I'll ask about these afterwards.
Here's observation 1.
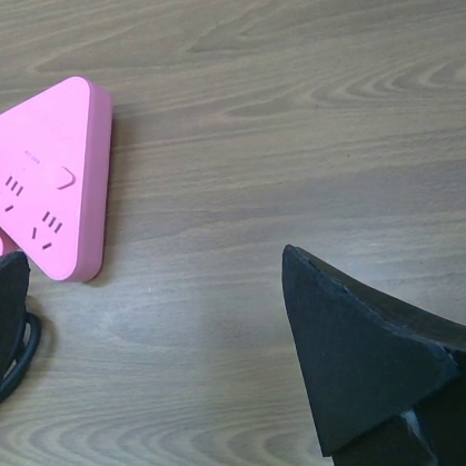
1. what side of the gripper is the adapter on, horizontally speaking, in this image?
left
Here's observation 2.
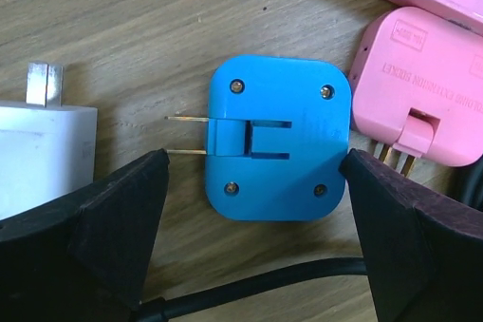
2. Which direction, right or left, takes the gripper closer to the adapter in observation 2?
right
